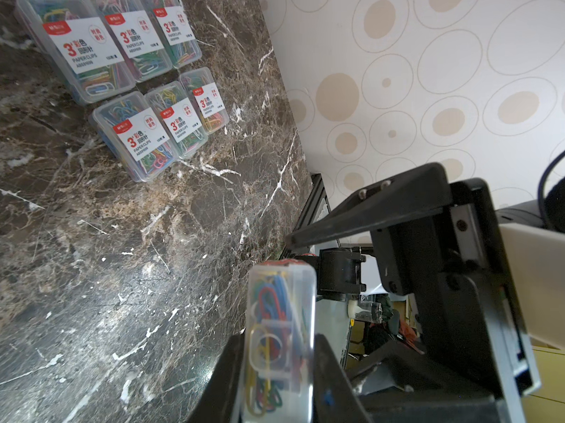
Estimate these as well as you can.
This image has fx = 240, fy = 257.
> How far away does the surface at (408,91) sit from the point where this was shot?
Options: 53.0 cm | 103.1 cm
53.0 cm
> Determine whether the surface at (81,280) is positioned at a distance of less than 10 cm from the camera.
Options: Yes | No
No
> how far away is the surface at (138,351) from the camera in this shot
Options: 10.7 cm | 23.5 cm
23.5 cm
